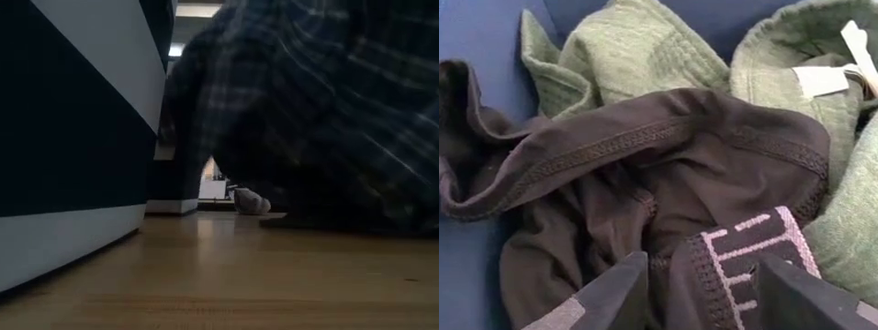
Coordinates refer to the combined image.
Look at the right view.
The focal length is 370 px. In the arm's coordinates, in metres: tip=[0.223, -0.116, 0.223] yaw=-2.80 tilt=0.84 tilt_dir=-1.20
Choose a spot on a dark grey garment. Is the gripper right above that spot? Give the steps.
Dark grey garment: at (629, 179)
Spot straight below the gripper: (688, 280)
Gap right in the image ≈ -0.021 m
Gap up in the image ≈ 0.045 m
Image right, in the arm's axes = (cos(yaw), sin(yaw)) = (cos(-2.80), sin(-2.80)) = (-0.942, -0.335)
Image up, in the arm's axes = (-sin(yaw), cos(yaw)) = (0.335, -0.942)
Move = gap right · image right + gap up · image up = -0.021 · (-0.942, -0.335) + 0.045 · (0.335, -0.942) = (0.035, -0.035) m
Target = tip + move = (0.223, -0.116) + (0.035, -0.035) = (0.258, -0.151) m
Distance to move = √(0.035² + (-0.035)²) = 0.049 m
Lined up (within 0.02 m)? 0.049 ≥ 0.02, so no
